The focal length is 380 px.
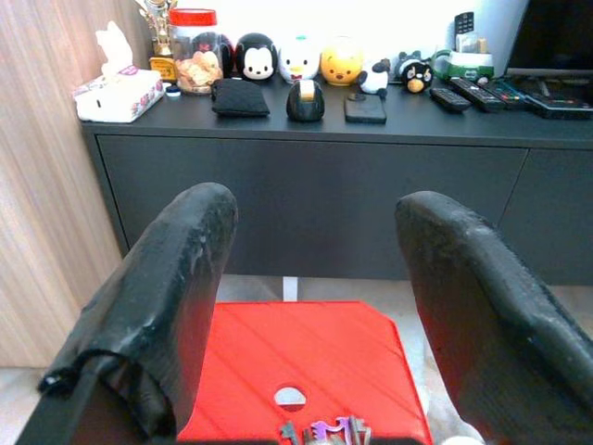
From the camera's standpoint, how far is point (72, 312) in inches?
27.25

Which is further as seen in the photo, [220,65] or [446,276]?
[220,65]

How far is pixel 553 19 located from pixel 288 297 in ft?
2.913

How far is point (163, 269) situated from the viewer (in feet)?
0.198

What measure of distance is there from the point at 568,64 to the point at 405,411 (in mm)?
882

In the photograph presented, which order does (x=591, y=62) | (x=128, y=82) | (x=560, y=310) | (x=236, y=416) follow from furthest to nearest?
(x=591, y=62) > (x=128, y=82) > (x=236, y=416) > (x=560, y=310)

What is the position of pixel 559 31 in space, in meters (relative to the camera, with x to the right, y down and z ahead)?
(0.577, -0.401, 0.818)

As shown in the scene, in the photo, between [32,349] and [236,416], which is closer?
[236,416]

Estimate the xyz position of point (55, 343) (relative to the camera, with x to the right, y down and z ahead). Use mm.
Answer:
(-480, 255, 749)

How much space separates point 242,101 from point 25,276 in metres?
0.491

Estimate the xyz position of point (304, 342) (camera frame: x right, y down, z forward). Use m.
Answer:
(0.011, 0.149, 0.441)

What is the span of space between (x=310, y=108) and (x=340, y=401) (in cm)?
50.0

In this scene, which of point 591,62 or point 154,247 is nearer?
point 154,247

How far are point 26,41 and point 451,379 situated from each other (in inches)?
27.33

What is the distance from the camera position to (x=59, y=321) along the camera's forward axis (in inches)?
27.91

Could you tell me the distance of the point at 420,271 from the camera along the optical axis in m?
0.086

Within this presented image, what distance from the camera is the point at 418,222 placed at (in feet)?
0.284

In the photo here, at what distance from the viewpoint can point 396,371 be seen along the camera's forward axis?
41.4 centimetres

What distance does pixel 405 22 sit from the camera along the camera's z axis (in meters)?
0.940

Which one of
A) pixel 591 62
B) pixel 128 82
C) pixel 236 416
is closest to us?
pixel 236 416

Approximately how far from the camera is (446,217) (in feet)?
0.249

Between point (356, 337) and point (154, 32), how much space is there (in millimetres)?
814

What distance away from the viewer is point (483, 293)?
6.1 cm
